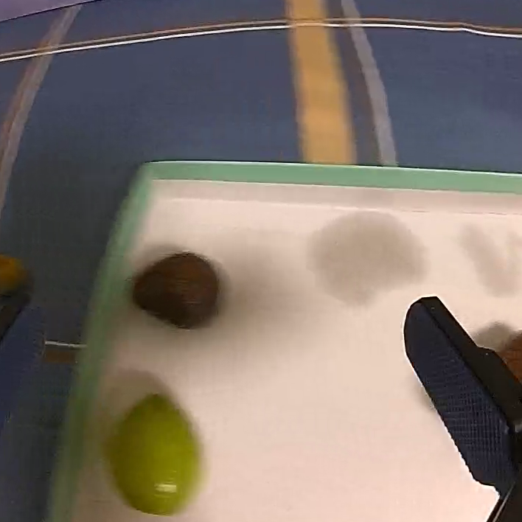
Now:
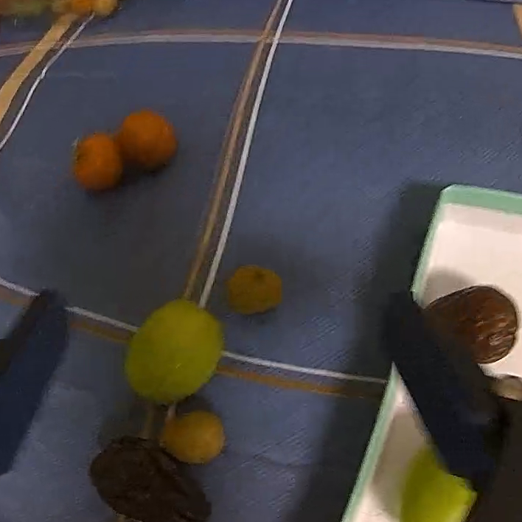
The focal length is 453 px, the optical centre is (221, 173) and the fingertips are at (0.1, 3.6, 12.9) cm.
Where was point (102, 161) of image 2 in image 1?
out of view
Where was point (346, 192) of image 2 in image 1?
[93, 181]
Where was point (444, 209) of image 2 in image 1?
[145, 186]
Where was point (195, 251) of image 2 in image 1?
out of view
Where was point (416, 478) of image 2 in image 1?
[121, 441]
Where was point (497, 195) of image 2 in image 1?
[209, 165]
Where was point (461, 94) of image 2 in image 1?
[205, 74]
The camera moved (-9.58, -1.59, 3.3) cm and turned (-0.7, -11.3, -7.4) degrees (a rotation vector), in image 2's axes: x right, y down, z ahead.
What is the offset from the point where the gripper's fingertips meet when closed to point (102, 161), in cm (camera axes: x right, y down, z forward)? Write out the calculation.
Same point in image 1: out of view, so can't triangulate
Depth by eye ≈ 26.4 cm
Right of the camera ≈ -7.1 cm
Down from the camera ≈ -0.7 cm
From the fingertips = (right, down, depth) − fingertips = (-7.1, -0.7, 26.4) − (0.1, 3.6, 12.9) = (-7.2, -4.3, 13.5) cm
Between the fingers? no
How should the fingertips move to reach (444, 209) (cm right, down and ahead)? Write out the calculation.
Same point in image 1: (145, 186)
Lens distortion: too large to triangulate
Depth by eye ≈ 20.0 cm
Right of the camera ≈ 10.8 cm
Down from the camera ≈ 1.8 cm
From the fingertips = (right, down, depth) − fingertips = (10.8, 1.8, 20.0) − (0.1, 3.6, 12.9) = (10.7, -1.8, 7.1) cm
Between the fingers? no
